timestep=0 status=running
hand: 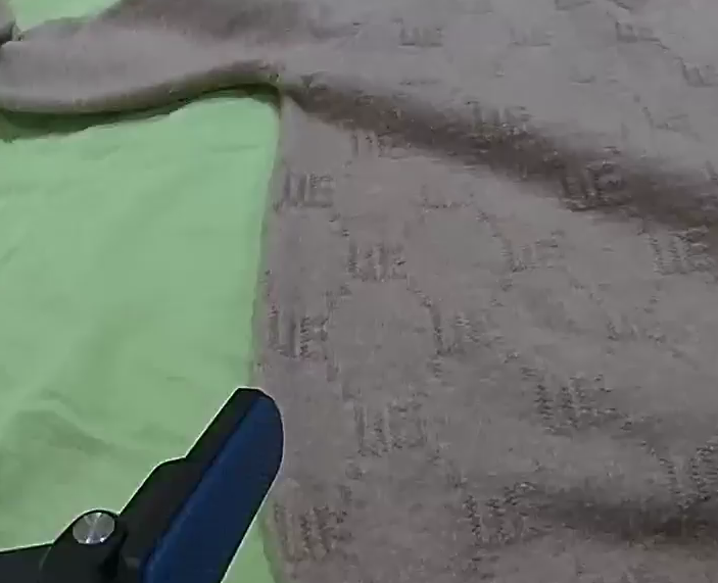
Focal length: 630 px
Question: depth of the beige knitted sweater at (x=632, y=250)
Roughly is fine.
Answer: approximately 0.24 metres

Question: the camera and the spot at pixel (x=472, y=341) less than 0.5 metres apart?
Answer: yes

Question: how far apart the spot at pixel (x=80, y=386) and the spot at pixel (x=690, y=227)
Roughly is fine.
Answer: approximately 0.26 metres

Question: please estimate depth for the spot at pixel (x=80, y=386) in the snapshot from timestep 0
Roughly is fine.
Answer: approximately 0.22 metres

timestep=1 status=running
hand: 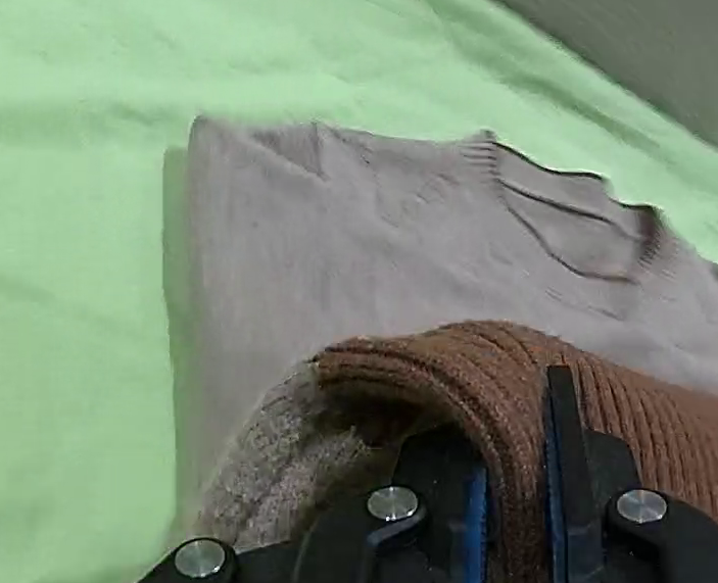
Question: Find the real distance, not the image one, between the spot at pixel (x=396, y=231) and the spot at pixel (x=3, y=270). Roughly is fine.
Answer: approximately 0.20 metres

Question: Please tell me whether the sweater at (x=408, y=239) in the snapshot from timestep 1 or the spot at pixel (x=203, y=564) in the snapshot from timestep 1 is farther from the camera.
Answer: the sweater at (x=408, y=239) in the snapshot from timestep 1

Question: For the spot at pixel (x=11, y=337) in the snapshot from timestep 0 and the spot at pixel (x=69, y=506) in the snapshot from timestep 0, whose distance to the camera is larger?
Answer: the spot at pixel (x=11, y=337) in the snapshot from timestep 0

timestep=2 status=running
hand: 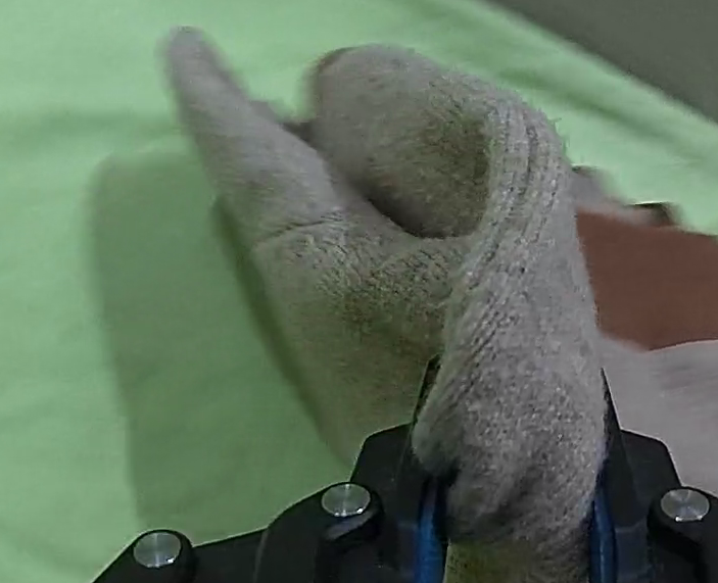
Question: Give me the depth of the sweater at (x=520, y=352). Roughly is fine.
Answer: approximately 0.09 metres

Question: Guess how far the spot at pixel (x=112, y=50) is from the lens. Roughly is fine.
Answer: approximately 0.30 metres

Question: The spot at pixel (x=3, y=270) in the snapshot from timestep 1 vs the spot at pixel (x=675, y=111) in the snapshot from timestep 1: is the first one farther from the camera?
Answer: no

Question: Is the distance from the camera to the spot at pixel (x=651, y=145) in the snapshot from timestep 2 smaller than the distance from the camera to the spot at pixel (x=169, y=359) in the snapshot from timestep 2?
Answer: no

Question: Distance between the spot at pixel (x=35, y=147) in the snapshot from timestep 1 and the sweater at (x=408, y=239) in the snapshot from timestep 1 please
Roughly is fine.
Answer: approximately 0.19 metres

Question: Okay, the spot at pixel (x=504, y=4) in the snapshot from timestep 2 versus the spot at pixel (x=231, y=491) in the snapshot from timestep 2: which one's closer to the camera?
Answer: the spot at pixel (x=231, y=491) in the snapshot from timestep 2

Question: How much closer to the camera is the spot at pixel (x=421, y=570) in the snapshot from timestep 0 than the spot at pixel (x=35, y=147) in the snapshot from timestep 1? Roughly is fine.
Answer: 0.07 metres

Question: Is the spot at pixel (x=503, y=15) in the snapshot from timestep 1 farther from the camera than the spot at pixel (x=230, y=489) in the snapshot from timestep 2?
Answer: yes

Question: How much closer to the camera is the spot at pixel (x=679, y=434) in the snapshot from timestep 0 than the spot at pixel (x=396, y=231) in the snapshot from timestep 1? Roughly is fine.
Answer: 0.15 metres

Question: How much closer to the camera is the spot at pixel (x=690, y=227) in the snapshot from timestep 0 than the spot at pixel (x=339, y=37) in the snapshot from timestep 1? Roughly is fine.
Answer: 0.13 metres

